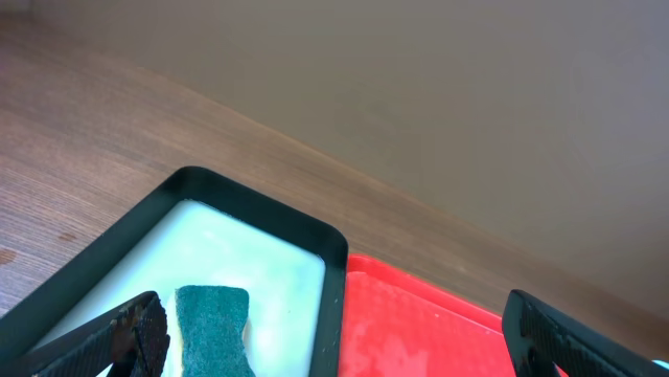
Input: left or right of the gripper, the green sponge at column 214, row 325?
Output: left
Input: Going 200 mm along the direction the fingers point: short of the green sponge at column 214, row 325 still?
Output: no
